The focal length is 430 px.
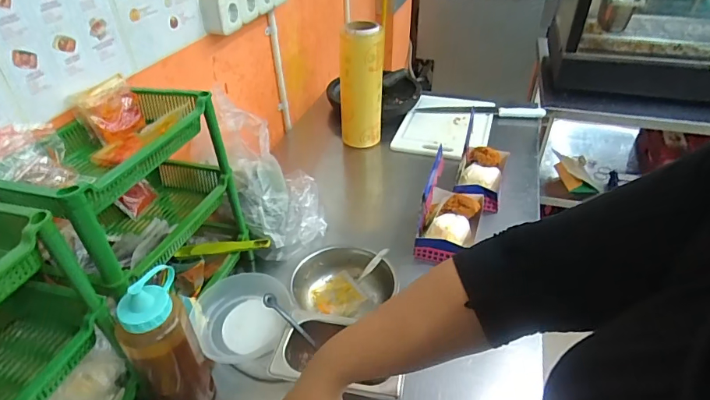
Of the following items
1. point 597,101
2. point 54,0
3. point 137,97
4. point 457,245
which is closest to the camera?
point 54,0

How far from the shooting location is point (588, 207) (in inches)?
15.92

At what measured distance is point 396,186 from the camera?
1.089 meters

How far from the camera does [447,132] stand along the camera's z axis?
124.8cm

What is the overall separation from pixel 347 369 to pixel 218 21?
77.2 cm

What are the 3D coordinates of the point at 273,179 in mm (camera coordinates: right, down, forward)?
(-169, -41, 885)

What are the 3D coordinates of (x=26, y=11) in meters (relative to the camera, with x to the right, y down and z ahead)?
(-0.433, -0.248, 0.556)

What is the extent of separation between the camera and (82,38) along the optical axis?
2.084ft

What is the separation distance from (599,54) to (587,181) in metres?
0.518

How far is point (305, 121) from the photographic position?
4.448 feet

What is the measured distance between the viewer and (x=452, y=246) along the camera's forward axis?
835 mm

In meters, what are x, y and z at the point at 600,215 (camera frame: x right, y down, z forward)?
(0.220, 0.014, 0.401)

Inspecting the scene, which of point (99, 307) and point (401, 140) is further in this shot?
point (401, 140)

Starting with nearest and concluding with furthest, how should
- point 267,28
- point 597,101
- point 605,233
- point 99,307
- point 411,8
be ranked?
point 605,233 → point 99,307 → point 267,28 → point 597,101 → point 411,8

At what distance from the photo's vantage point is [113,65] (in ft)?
2.325

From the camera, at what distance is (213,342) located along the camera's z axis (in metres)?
0.689

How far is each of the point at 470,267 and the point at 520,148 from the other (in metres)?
0.999

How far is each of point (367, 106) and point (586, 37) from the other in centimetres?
68.6

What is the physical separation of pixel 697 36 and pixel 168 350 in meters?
1.811

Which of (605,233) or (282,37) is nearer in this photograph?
(605,233)

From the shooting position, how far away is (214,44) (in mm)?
941

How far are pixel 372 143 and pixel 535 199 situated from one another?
0.441m

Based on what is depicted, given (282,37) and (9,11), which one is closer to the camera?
(9,11)
